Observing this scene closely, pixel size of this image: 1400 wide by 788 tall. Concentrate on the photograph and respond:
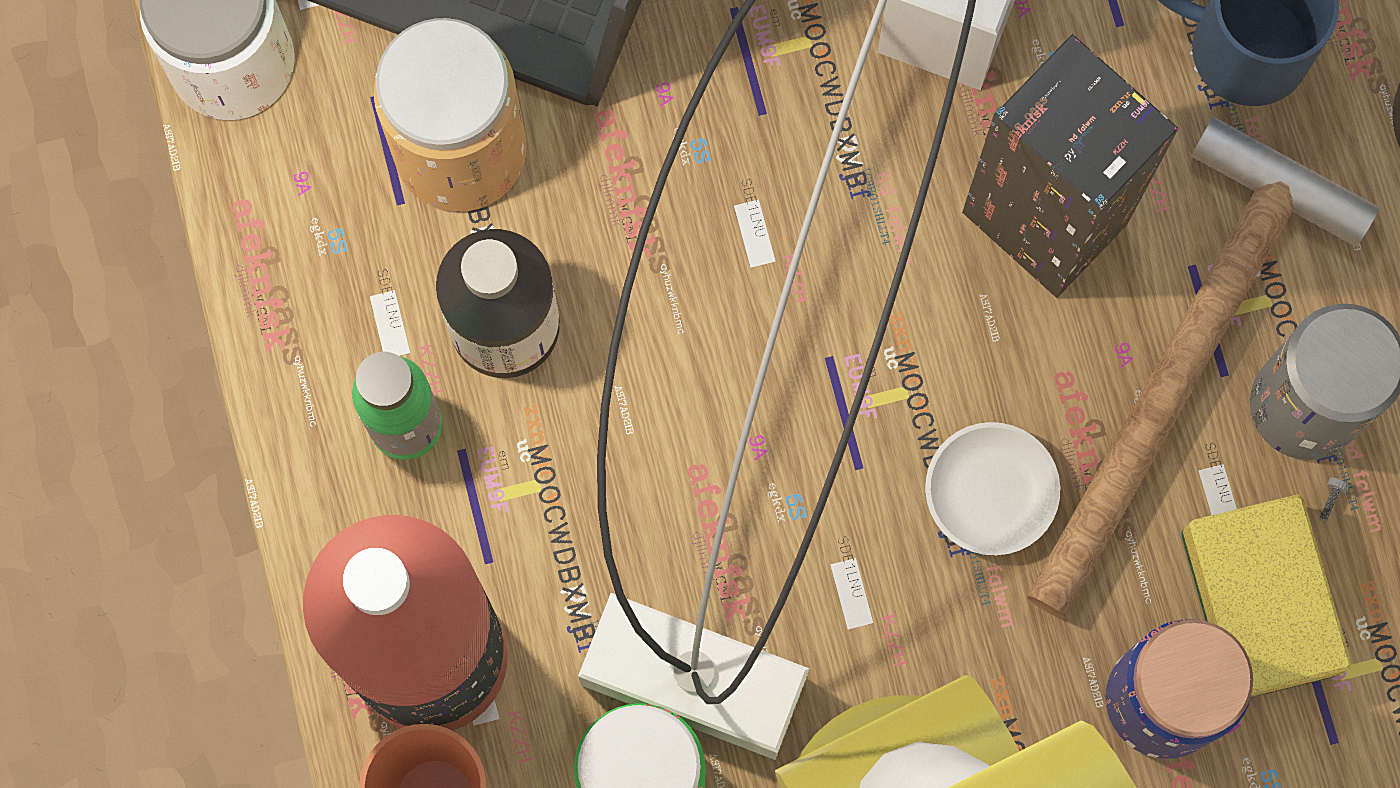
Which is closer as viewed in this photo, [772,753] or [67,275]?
[772,753]

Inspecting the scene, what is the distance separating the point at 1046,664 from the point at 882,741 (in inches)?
6.97

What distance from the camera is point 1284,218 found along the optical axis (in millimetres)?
1786

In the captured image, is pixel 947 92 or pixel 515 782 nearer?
pixel 947 92

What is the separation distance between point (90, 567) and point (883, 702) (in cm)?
92.9

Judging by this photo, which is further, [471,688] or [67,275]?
[67,275]

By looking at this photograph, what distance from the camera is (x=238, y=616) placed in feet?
7.959

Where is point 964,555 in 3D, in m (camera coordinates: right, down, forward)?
(0.152, 0.093, 1.766)

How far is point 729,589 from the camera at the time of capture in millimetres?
1762

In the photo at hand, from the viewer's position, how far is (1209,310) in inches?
69.65

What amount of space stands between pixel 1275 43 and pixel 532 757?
609 mm

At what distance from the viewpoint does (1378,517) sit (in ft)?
5.808

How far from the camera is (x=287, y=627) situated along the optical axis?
5.765ft

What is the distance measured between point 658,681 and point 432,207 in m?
0.320

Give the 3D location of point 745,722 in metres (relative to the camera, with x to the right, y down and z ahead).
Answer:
(0.025, 0.182, 1.696)

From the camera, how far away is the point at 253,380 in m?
1.786

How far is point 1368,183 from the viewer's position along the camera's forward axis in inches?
71.29
